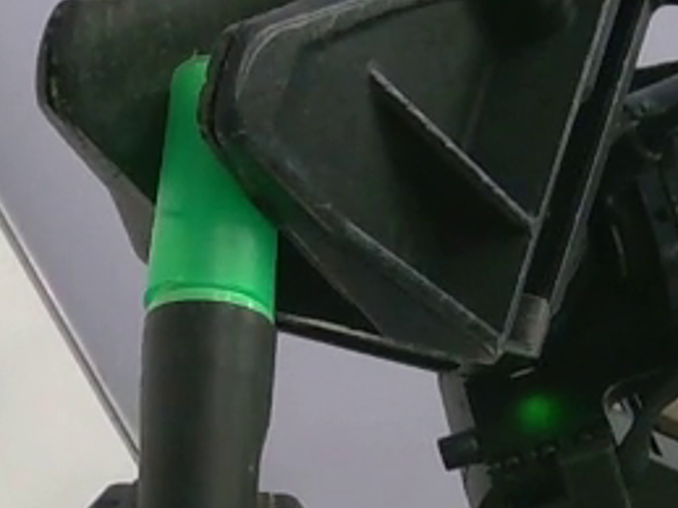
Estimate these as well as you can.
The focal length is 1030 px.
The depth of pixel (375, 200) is 15.2 cm.
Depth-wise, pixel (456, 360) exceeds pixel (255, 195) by 4.1 cm.
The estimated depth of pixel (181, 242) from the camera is 12.9 cm.
